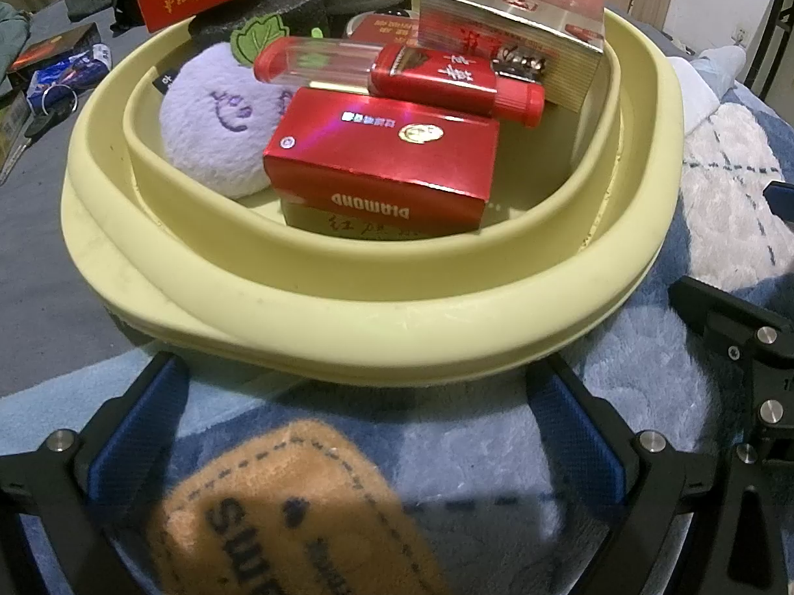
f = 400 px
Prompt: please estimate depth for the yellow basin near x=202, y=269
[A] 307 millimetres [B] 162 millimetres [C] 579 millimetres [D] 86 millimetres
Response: [D]

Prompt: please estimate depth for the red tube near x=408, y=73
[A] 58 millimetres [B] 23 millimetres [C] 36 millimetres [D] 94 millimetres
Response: [D]

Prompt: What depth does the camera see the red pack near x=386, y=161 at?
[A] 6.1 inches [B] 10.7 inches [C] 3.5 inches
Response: [C]

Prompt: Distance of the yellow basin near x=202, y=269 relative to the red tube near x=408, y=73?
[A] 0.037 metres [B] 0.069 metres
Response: [B]

